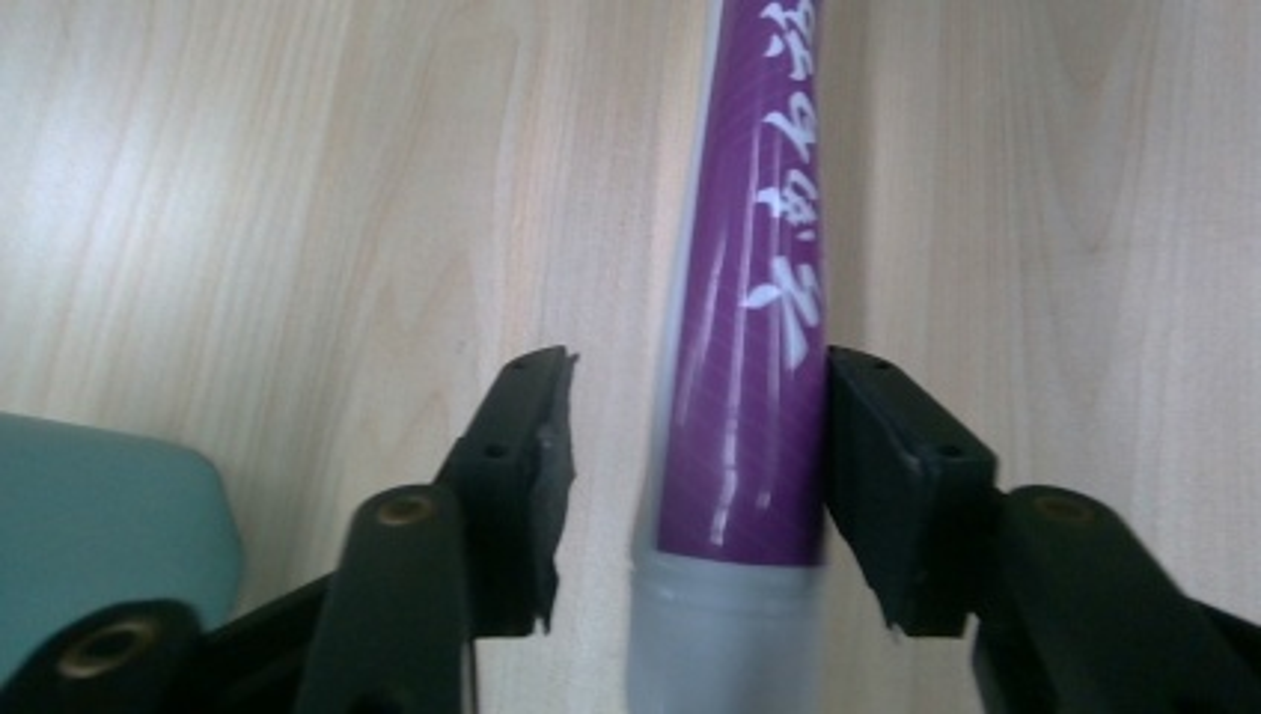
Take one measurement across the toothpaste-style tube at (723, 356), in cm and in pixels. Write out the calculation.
Physical span ≈ 2.4 cm
Endpoints: (665, 355), (825, 359)
Span in the image = √((825 - 665)² + (359 - 355)²) = 160 px
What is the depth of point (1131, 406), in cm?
15.4
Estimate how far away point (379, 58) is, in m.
0.208
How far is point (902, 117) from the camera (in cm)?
17.6
